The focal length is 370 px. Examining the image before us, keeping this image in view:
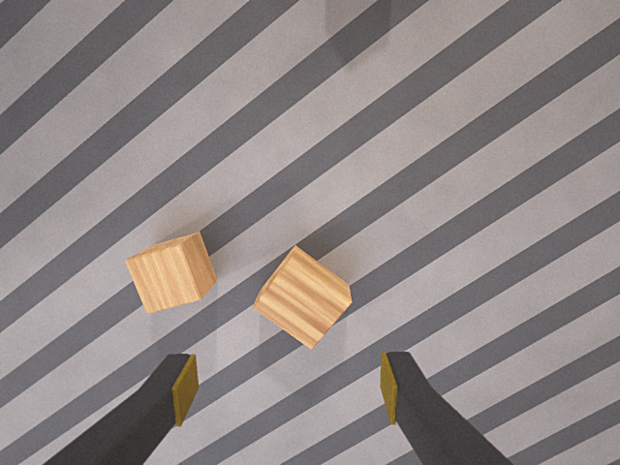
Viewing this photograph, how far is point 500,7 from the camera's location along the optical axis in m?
0.19

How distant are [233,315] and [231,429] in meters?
0.08

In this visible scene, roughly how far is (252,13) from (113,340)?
214 millimetres

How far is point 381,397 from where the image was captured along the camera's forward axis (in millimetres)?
242

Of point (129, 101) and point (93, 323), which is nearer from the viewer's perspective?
point (129, 101)

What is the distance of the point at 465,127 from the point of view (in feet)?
0.67

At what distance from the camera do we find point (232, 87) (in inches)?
8.05

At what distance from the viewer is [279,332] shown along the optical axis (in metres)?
0.23

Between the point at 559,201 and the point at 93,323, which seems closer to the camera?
the point at 559,201

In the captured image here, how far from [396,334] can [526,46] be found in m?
0.17

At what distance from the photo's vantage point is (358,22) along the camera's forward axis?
0.20 meters

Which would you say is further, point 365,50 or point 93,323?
point 93,323

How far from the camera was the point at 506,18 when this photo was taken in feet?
0.63

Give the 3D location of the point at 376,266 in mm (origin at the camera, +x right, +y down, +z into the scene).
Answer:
(40, 21, 223)

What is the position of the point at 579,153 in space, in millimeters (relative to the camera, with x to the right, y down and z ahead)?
(148, -43, 204)

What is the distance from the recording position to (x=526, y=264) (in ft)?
0.72

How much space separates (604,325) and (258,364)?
8.41 inches
